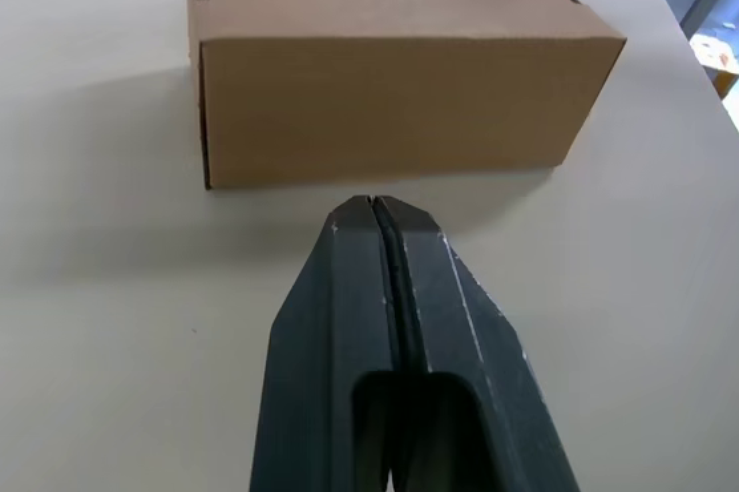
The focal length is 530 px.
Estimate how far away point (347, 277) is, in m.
0.066
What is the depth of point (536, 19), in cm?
20.6
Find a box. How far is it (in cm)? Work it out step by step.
Pixel: (472, 67)
Endpoints: (192, 58), (616, 58)
Apparent size = 616 − 192 = 424 px
Physical size ≈ 16.5 cm
Distance = focal length × physical size ÷ apparent size = 530 × 16.5 ÷ 424 = 20.6 cm
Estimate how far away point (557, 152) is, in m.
0.240
